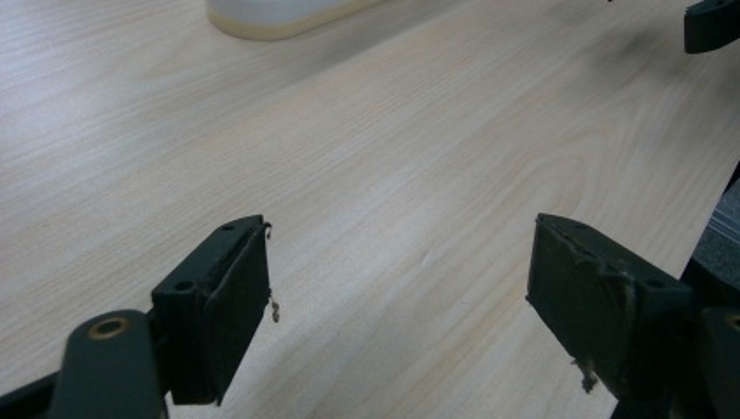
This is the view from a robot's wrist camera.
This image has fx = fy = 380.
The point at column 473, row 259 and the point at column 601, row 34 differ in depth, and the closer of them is the point at column 473, row 259.
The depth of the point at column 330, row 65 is 8 in.
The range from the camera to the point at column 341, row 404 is 5 in.
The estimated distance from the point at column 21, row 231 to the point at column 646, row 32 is 16 in.
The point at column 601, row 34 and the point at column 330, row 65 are 8 in apart.
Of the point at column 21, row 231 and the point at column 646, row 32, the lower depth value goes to the point at column 21, row 231.
